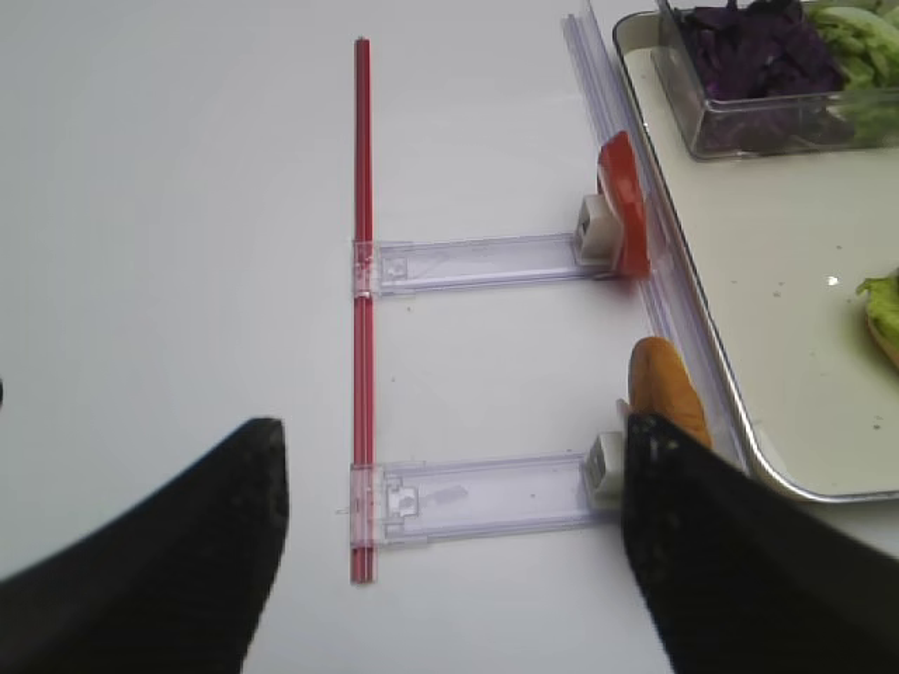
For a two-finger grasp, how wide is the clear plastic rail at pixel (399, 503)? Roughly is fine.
approximately 35 mm
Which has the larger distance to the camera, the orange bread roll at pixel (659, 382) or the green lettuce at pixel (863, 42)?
the green lettuce
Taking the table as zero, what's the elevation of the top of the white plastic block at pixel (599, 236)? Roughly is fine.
approximately 44 mm
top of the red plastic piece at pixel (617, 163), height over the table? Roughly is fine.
approximately 59 mm
